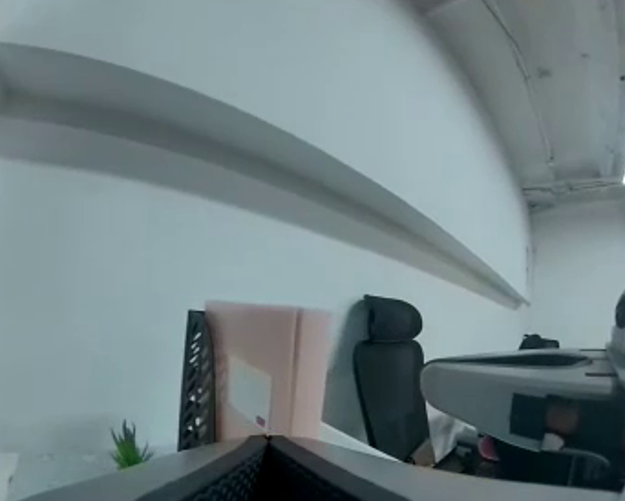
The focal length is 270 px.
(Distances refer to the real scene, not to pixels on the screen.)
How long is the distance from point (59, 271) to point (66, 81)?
15.29 inches

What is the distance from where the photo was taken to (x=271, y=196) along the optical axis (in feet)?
2.595

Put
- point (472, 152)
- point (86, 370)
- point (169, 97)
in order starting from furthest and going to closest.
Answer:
point (472, 152) → point (169, 97) → point (86, 370)

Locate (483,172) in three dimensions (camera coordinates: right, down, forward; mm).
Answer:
(1236, -583, 1908)

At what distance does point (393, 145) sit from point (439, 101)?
76.9 centimetres

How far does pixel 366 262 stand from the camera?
1070mm

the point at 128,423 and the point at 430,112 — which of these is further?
the point at 430,112

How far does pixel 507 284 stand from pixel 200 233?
2.704 metres

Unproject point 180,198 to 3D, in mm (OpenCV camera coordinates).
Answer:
(-306, -131, 605)

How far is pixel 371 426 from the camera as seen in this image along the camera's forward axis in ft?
2.399

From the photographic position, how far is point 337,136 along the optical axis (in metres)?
0.767

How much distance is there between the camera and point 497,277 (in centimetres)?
210.2

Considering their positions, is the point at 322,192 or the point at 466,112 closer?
the point at 322,192

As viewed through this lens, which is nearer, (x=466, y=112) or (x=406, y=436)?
(x=406, y=436)

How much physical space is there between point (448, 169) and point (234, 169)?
1.125 metres

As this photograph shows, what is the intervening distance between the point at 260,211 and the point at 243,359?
54.9 cm

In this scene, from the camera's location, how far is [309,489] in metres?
0.068

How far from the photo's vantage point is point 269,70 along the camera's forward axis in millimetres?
627

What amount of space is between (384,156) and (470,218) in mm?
925

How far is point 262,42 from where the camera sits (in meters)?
0.624

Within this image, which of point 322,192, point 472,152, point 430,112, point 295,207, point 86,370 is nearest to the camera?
point 86,370

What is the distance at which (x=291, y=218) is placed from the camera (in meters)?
0.832

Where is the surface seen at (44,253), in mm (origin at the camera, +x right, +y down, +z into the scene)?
(-511, -16, 388)
